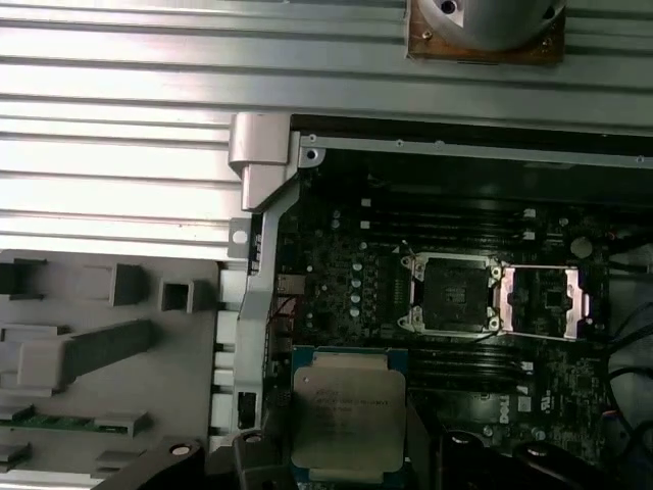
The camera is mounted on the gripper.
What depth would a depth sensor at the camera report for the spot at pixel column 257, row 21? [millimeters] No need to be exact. 416
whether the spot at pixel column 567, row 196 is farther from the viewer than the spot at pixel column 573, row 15 no
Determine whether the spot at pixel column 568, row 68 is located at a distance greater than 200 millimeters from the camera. yes
